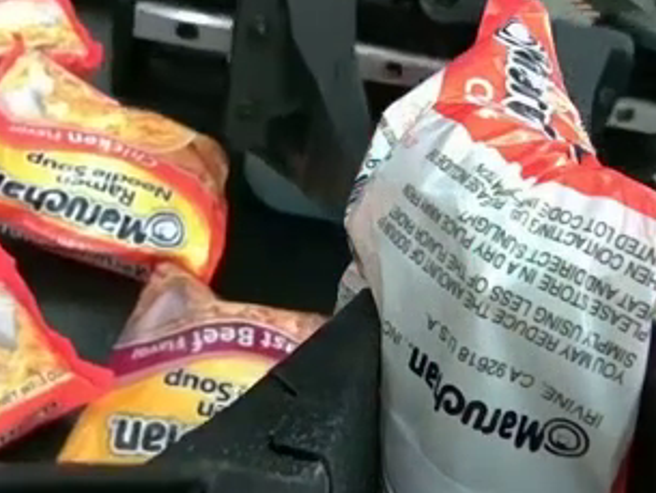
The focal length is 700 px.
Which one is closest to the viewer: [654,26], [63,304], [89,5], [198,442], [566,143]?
[198,442]

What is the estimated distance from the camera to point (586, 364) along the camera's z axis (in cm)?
7.4

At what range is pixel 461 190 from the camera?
84mm

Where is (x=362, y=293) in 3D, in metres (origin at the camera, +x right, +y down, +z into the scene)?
(0.005, 0.007, 0.101)

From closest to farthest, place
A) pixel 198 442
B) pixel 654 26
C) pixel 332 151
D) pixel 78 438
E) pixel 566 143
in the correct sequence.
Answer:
pixel 198 442 < pixel 566 143 < pixel 332 151 < pixel 654 26 < pixel 78 438

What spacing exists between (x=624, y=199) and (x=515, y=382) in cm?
2.5

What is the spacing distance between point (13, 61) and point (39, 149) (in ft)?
0.190

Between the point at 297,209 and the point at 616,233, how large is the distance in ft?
1.150

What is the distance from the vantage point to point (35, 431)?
0.311m

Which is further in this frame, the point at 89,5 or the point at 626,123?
the point at 89,5

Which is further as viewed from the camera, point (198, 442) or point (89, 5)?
point (89, 5)

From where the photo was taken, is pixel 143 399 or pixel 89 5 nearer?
pixel 143 399

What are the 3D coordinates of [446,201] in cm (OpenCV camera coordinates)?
(1.5, -0.5, 8.5)

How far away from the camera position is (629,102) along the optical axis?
0.218 meters

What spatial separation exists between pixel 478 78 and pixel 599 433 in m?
0.051

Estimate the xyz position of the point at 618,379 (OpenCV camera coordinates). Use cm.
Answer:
(3.1, 1.5, 7.4)

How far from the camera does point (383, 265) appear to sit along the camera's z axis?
0.298ft

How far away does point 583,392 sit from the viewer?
0.243 ft

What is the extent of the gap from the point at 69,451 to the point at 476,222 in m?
0.254

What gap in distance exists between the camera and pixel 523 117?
9.2 cm

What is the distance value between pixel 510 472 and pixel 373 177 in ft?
0.142

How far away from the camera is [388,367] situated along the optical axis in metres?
0.086

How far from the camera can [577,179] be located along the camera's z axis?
0.080 meters
